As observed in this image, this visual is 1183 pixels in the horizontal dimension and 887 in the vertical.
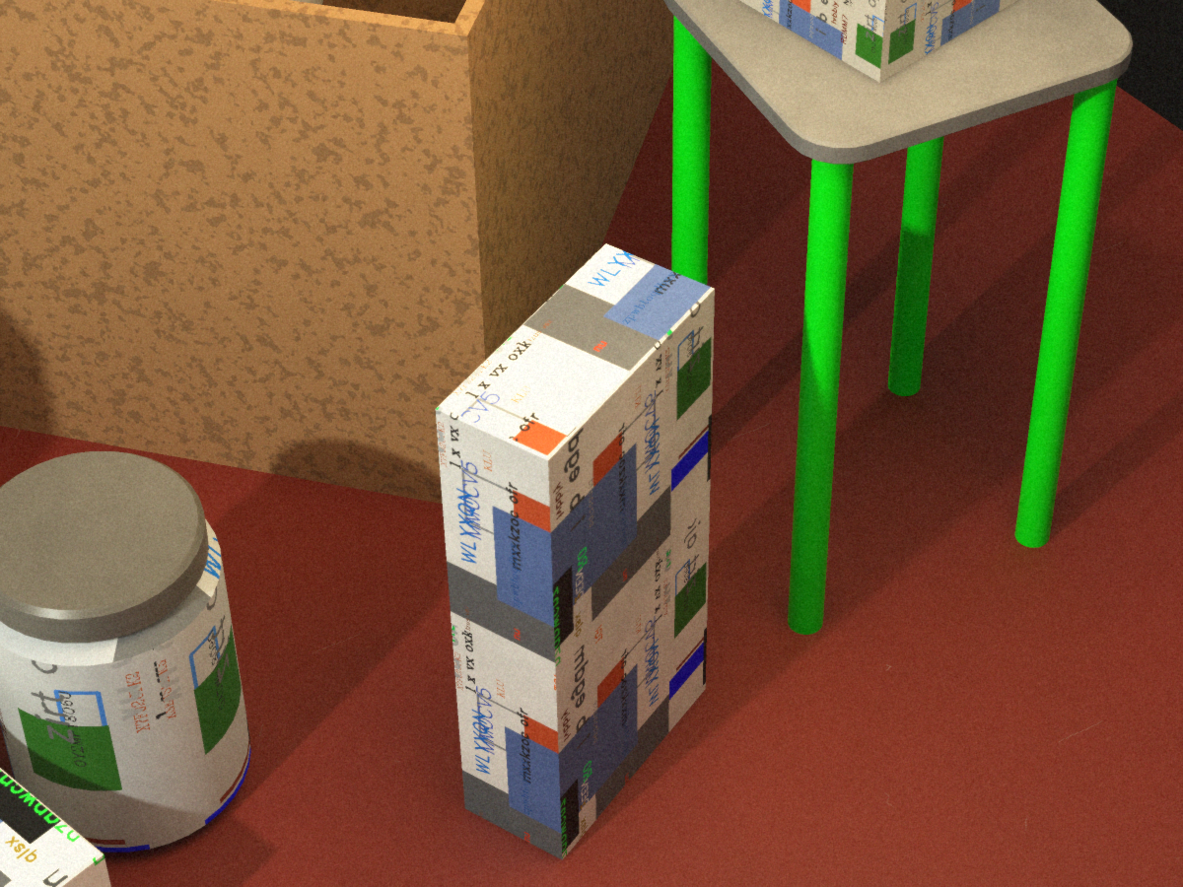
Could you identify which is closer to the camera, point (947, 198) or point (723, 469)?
point (723, 469)

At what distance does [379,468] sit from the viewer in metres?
1.027

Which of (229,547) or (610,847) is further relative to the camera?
(229,547)

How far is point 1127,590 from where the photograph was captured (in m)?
0.993

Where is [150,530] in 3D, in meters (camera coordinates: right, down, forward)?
(-0.140, 0.028, 0.854)

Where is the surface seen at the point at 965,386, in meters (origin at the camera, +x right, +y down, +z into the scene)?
(0.150, -0.023, 1.075)

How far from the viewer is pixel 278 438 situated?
3.377 feet

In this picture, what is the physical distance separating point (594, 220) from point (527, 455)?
354mm

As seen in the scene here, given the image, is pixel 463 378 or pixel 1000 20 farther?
pixel 463 378

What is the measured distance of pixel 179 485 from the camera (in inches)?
34.19

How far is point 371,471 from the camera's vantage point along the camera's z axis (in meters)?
1.029

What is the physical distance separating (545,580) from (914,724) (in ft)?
0.637

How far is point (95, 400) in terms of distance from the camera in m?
1.042

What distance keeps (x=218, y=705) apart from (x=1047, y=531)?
0.322 meters

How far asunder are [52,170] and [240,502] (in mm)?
151

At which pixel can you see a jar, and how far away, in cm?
(117, 650), 84.1 cm

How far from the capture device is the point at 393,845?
2.994 ft

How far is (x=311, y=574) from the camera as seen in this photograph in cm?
100.5
